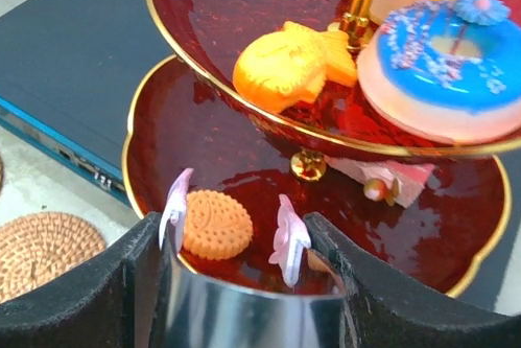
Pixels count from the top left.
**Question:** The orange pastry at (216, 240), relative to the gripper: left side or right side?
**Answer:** Left

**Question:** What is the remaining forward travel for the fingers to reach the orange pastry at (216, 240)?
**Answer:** 4.8 centimeters

